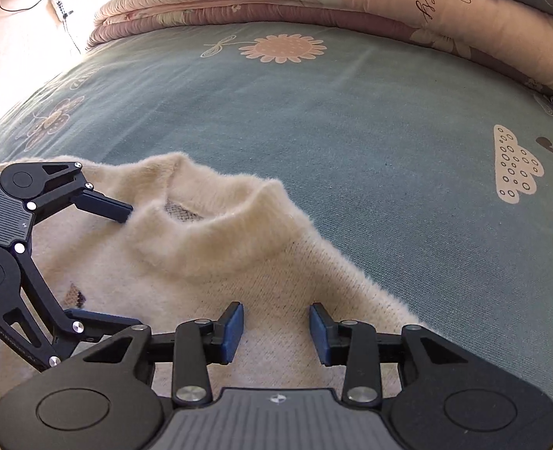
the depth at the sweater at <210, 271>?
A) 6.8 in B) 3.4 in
A
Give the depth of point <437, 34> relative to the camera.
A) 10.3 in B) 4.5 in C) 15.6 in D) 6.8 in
C
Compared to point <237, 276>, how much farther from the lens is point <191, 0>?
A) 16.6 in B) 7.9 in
A
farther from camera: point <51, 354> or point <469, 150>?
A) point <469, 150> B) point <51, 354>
A
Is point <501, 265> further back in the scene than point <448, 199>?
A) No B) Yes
A
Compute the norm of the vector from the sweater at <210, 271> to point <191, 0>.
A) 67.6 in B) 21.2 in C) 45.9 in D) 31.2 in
D
